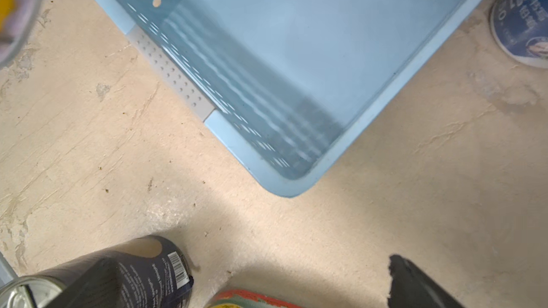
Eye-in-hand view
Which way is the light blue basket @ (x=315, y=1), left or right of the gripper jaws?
right
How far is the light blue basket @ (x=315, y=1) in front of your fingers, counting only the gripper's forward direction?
21 cm
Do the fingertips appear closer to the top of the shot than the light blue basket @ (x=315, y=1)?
no
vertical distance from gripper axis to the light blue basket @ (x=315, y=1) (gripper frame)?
up 6 cm
